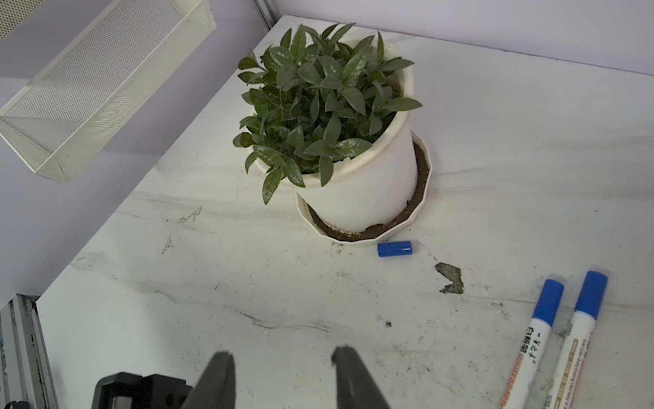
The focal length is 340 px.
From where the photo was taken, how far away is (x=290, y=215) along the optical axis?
1.496 ft

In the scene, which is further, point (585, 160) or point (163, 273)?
point (163, 273)

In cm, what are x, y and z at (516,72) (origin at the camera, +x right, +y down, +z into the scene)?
(22.3, -15.0, 43.2)

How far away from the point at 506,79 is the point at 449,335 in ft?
0.95

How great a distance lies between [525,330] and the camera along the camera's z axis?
0.32 metres

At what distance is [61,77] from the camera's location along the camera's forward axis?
46.1 cm

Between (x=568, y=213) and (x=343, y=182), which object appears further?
(x=568, y=213)

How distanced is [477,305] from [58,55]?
62.5 centimetres

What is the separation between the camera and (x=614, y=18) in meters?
0.36

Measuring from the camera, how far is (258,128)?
11.53 inches

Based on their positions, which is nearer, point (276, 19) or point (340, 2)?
point (340, 2)

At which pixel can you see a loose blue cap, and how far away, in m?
(395, 248), 0.376 m

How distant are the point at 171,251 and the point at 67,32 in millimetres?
355

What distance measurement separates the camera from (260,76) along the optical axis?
30.4cm

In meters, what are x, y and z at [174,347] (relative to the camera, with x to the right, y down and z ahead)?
(-0.195, 0.168, 0.427)

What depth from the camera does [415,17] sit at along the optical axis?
498 millimetres

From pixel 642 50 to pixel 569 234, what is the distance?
7.47 inches

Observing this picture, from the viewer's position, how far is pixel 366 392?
0.262 feet
